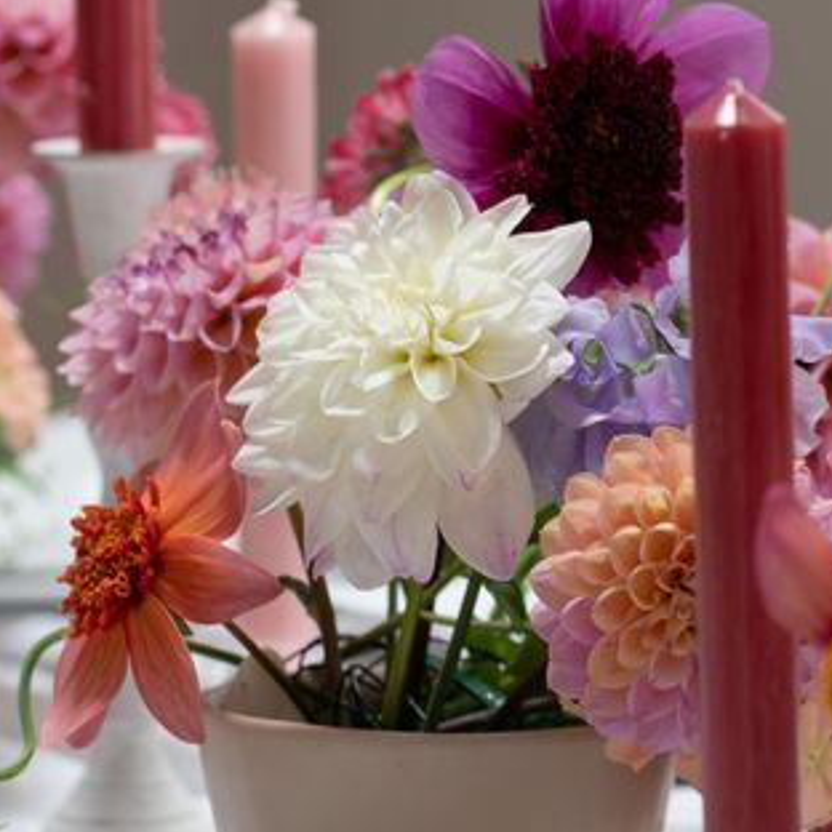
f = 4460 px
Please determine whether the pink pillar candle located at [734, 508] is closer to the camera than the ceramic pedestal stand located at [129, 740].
Yes
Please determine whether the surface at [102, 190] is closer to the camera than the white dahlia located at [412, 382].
No
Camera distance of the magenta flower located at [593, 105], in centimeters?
It's roughly 111.2 cm from the lens.
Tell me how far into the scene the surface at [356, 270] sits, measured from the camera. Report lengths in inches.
Approximately 42.5 in.
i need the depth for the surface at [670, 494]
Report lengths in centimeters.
That's 104.5 cm.
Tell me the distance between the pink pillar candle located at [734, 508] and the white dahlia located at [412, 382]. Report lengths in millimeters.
Best guess: 212 mm.
